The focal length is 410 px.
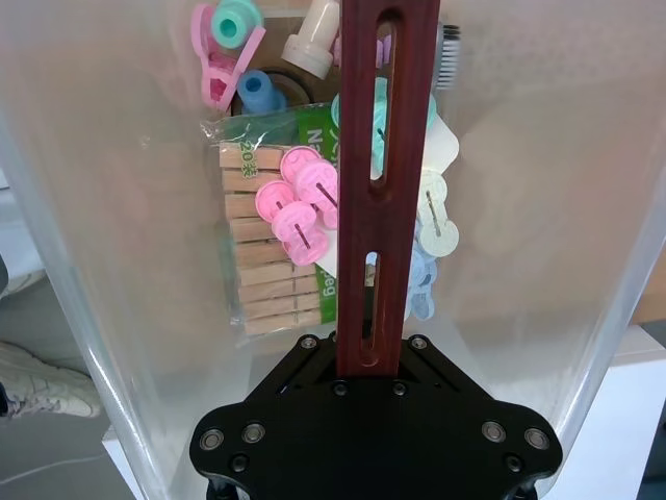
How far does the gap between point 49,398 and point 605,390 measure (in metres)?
1.101

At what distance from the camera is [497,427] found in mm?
112

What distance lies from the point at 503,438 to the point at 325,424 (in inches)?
1.89

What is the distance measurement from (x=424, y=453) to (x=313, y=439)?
29mm

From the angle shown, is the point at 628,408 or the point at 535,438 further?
the point at 628,408

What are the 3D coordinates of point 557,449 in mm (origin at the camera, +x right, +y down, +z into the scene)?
(59, 52, 106)

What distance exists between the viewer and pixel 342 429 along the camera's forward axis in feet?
0.366

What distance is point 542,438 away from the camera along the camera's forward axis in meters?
0.109

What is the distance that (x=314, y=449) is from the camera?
10.6 cm

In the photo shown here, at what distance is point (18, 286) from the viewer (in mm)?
862

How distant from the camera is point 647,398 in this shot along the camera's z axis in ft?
1.187

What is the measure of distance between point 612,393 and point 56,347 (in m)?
1.123

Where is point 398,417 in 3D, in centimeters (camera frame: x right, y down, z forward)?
(1.9, 4.7, 11.5)

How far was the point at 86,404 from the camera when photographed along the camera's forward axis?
1.004 m

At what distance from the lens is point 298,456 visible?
105mm

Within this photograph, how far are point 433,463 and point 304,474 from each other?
3.3cm

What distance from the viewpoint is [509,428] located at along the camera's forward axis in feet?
0.365

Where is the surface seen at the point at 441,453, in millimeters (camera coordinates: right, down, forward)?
(29, 52, 105)

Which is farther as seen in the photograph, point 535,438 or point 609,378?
point 609,378

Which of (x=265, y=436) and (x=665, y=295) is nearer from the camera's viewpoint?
(x=265, y=436)

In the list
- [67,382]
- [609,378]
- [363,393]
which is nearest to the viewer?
[363,393]

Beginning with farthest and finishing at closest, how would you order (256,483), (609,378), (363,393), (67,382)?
(67,382) → (609,378) → (363,393) → (256,483)

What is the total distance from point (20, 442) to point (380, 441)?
145.0 cm
